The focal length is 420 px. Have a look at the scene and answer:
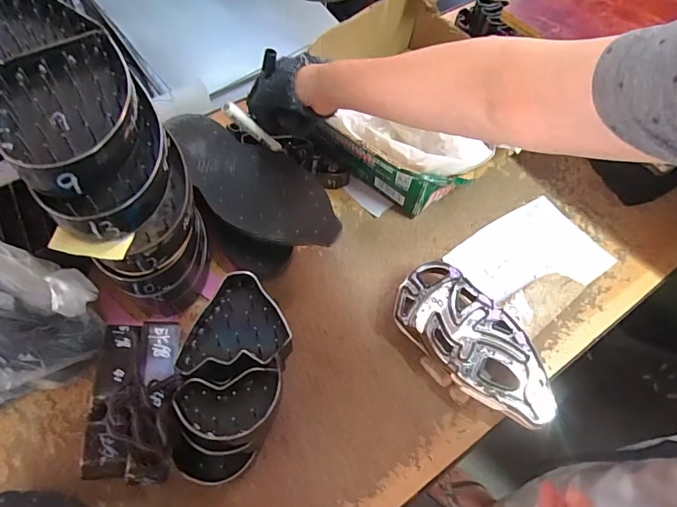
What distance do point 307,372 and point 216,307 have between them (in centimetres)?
13.2

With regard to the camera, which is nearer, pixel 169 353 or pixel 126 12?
pixel 169 353

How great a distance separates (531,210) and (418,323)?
0.891ft

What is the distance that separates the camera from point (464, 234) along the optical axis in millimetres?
592

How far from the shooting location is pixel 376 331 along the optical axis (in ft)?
1.709

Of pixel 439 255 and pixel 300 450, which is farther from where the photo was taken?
pixel 439 255

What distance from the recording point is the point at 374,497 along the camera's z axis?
0.438 meters

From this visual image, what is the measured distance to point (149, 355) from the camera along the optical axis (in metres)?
0.407

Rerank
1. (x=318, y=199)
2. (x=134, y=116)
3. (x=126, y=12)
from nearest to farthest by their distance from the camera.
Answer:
(x=134, y=116) < (x=318, y=199) < (x=126, y=12)

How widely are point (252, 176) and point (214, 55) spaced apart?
3.891 ft

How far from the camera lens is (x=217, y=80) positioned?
1.521 meters

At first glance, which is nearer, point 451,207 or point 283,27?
point 451,207

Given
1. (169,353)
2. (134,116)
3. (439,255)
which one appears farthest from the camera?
(439,255)

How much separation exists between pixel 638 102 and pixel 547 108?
0.069 m

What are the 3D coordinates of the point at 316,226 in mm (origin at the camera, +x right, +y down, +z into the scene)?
(-27, -31, 501)

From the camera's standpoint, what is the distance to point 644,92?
22.7cm

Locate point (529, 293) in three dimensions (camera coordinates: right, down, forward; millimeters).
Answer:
(242, 51, 536)

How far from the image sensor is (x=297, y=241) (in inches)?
19.68

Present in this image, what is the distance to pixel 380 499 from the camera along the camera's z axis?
0.438 metres

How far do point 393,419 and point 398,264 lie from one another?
198 millimetres

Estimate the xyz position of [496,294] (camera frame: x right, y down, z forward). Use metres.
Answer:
(0.206, 0.054, 0.551)

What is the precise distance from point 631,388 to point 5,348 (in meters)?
1.509

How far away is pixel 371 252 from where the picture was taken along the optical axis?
1.892 feet
